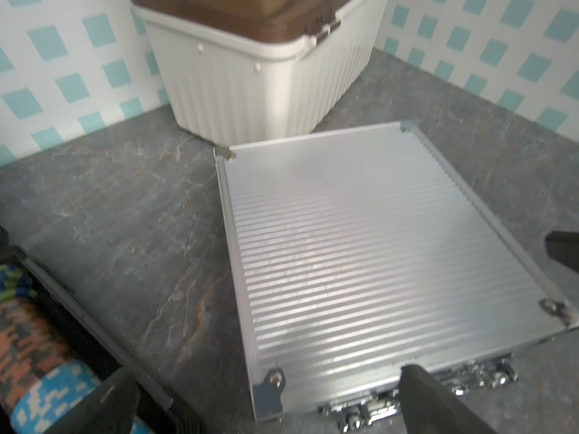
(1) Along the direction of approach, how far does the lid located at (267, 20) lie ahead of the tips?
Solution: 18.6 cm ahead.
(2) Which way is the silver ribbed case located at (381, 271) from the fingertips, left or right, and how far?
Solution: Maybe 7.9 cm to the right.
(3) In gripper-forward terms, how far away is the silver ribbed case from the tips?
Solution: 9.1 cm more.
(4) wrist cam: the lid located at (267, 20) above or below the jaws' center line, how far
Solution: Looks like 13.0 cm up.
